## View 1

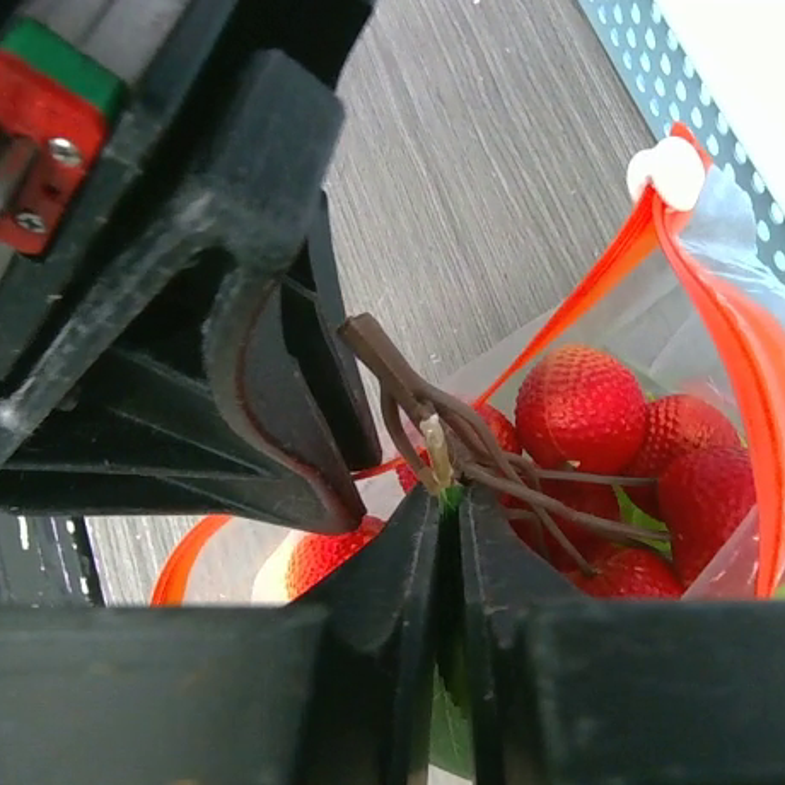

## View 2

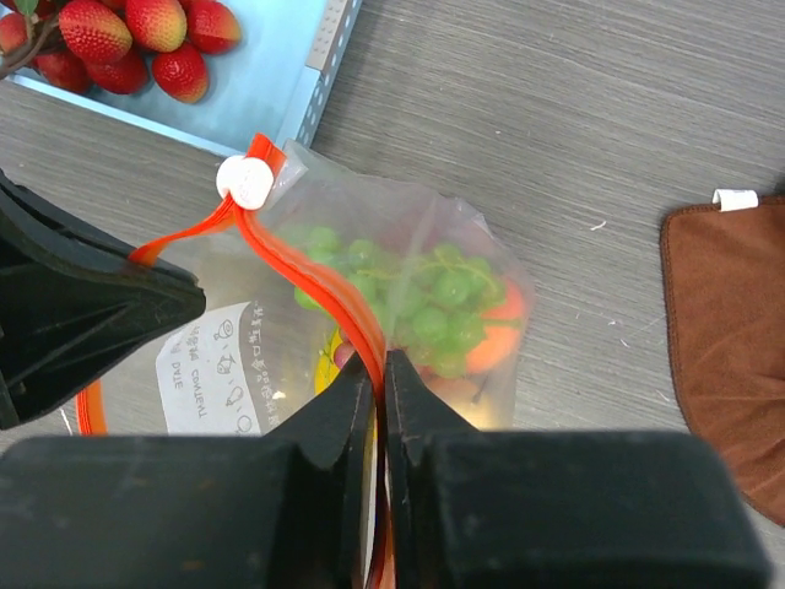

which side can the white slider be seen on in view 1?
right
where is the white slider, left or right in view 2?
left
